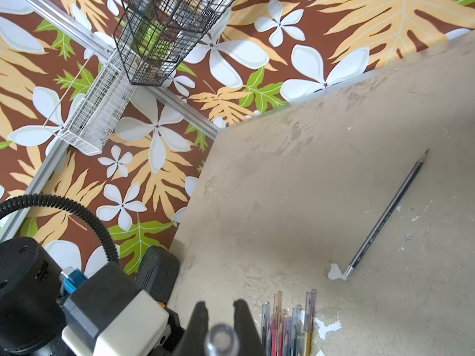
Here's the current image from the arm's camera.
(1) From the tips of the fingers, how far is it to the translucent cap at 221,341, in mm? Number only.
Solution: 28
